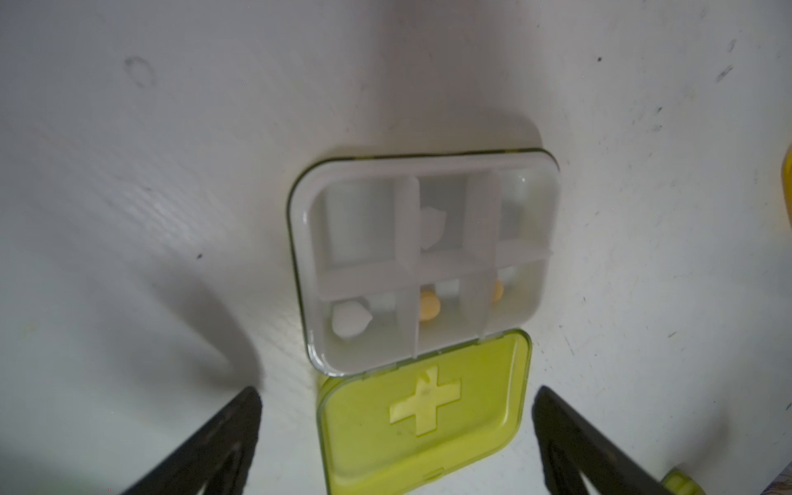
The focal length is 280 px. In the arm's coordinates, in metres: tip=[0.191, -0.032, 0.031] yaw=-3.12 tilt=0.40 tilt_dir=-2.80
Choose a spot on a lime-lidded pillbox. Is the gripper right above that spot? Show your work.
Lime-lidded pillbox: pixel (422, 396)
Spot straight below the gripper: (378, 363)
Offset right in the picture: about 0.020 m
Offset up in the picture: about -0.025 m
Picture right, in the arm's axes = (cos(yaw), sin(yaw)) = (cos(-3.12), sin(-3.12)) = (-1.000, -0.022)
Picture up, in the arm's axes = (-sin(yaw), cos(yaw)) = (0.022, -1.000)
Move = offset right * picture right + offset up * picture up = 0.020 * (-1.000, -0.022) + (-0.025) * (0.022, -1.000) = (-0.021, 0.025) m
New position = tip + move = (0.191, -0.032) + (-0.021, 0.025) = (0.170, -0.007) m
Distance to move = sqrt((-0.021)^2 + 0.025^2) = 0.033 m
Lined up (within 0.02 m)? 0.033 >= 0.02, so no
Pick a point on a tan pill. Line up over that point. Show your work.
Tan pill: pixel (430, 301)
Spot straight below the gripper: (378, 363)
Offset right in the picture: about 0.020 m
Offset up in the picture: about 0.023 m
Picture right, in the arm's axes = (cos(yaw), sin(yaw)) = (cos(-3.12), sin(-3.12)) = (-1.000, -0.022)
Picture up, in the arm's axes = (-sin(yaw), cos(yaw)) = (0.022, -1.000)
Move = offset right * picture right + offset up * picture up = 0.020 * (-1.000, -0.022) + 0.023 * (0.022, -1.000) = (-0.019, -0.023) m
New position = tip + move = (0.191, -0.032) + (-0.019, -0.023) = (0.172, -0.055) m
Distance to move = sqrt((-0.019)^2 + (-0.023)^2) = 0.030 m
Lined up before moving (within 0.02 m)? 0.030 >= 0.02, so no
